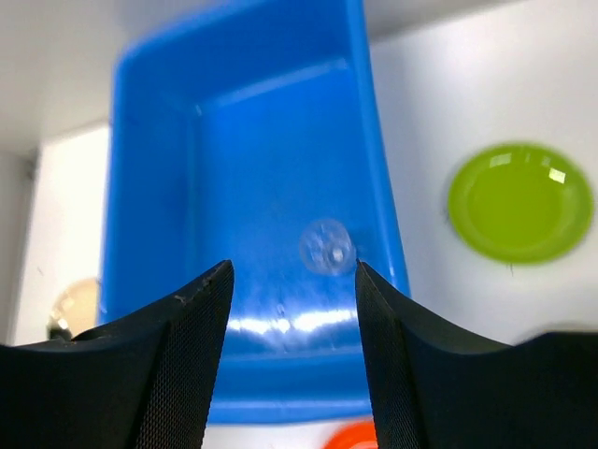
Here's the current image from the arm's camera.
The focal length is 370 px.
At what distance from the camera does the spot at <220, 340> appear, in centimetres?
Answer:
Approximately 12.8 cm
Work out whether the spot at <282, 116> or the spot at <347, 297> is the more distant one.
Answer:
The spot at <282, 116>
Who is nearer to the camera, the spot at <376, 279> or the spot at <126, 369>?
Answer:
The spot at <126, 369>
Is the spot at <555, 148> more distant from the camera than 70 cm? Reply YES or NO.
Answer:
NO
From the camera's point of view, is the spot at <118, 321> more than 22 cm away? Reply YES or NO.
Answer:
NO
